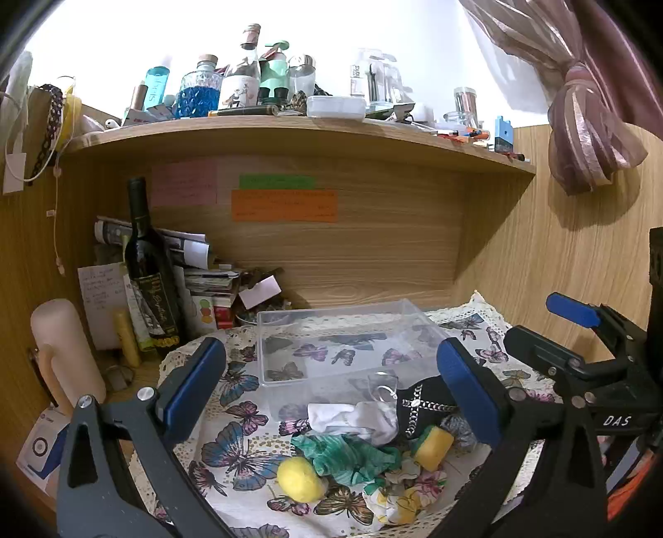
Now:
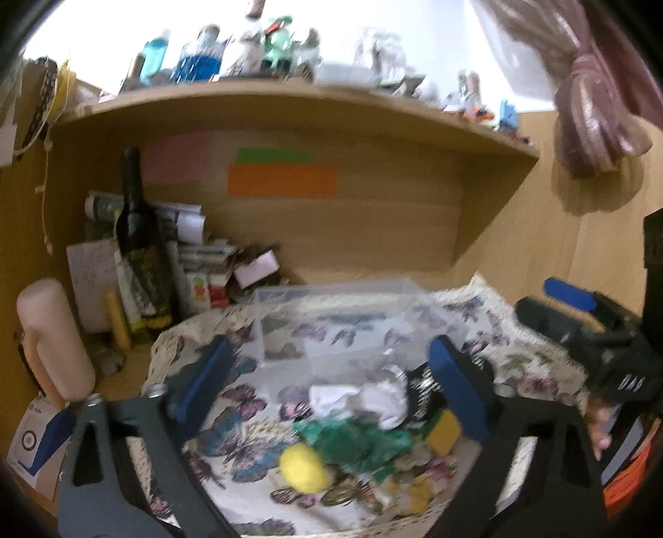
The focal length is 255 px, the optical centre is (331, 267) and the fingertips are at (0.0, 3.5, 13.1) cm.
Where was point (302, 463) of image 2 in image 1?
[298, 474]
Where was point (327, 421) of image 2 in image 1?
[323, 437]
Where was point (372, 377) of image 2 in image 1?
[368, 395]
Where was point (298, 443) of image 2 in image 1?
[296, 456]
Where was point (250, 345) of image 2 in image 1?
[254, 364]
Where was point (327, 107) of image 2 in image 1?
[323, 136]
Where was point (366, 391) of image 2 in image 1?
[360, 409]
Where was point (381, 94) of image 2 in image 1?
[373, 123]
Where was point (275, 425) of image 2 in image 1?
[275, 440]
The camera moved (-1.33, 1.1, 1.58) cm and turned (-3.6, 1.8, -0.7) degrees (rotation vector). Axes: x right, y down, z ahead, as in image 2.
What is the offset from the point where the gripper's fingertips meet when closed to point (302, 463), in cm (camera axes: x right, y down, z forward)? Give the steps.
Match in image 1: (298, 474)
Lens distortion: too large to triangulate
Depth by eye ≈ 15.3 cm
Right of the camera ≈ -2.2 cm
Down from the camera ≈ 15.1 cm
From the fingertips = (right, down, depth) - fingertips = (-2.2, 15.1, 15.3) - (0.0, 3.5, 13.1) = (-2.2, 11.6, 2.2) cm
Is that point where the fingertips would close? no
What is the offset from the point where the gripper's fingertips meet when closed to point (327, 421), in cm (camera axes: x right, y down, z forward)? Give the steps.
Match in image 1: (323, 437)
Lens distortion: too large to triangulate
Depth by eye ≈ 19.9 cm
Right of the camera ≈ -0.4 cm
Down from the camera ≈ 13.8 cm
From the fingertips = (right, down, depth) - fingertips = (-0.4, 13.8, 19.9) - (0.0, 3.5, 13.1) = (-0.4, 10.3, 6.8) cm
Is that point where the fingertips would close? no
